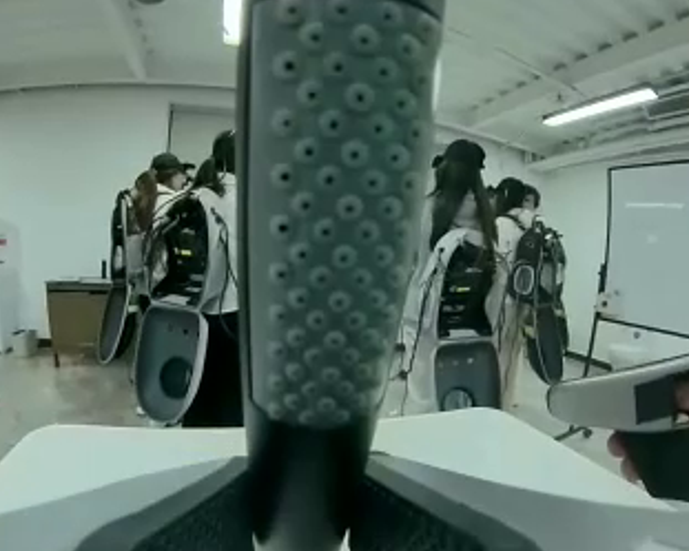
Query: Distance of pixel <165, 140> from the lens? A rough figure will do.
Result: ~2.8 meters
Query: Give an estimate of the distance between pixel <224, 34> and pixel <165, 140>. A rough figure will do.
Result: ~1.3 meters
Query: If I'm looking through this camera, how far away is pixel <58, 98>? A rough figure will do.
Result: ~2.3 meters
Query: Determine whether pixel <581, 253> is positioned at a distance of less than 2 meters from the camera. Answer yes or no.
Result: No
Query: Can you tell me which is farther away, pixel <475, 189> or pixel <116, 21>?
Result: Pixel <116, 21>
Query: Between pixel <309, 169> and pixel <224, 34>, which is further from where the shot was taken?
Result: Pixel <224, 34>
